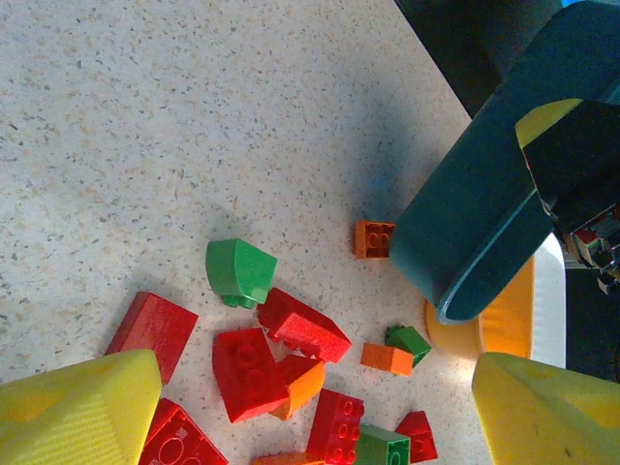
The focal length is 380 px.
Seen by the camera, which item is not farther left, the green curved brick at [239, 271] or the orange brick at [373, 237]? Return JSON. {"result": "the orange brick"}
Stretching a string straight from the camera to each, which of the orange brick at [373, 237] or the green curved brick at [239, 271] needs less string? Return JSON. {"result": "the green curved brick"}
